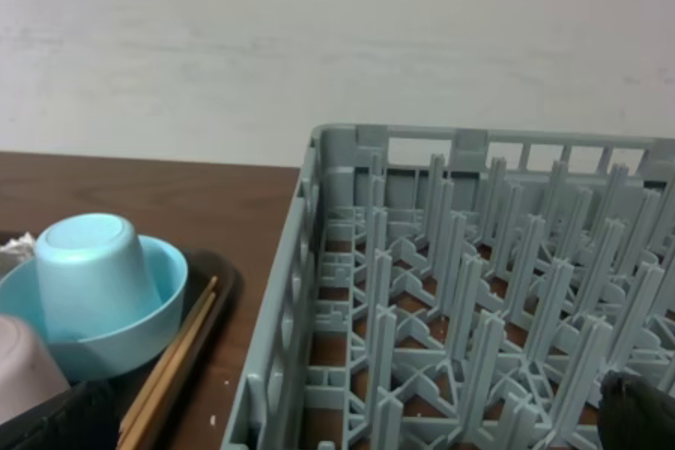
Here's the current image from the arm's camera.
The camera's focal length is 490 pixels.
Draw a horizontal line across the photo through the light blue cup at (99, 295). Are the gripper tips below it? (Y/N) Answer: Y
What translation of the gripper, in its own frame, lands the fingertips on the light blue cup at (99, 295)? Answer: left by 5.7 in, down by 2.9 in and forward by 6.7 in
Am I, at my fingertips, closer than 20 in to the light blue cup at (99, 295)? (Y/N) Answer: Y
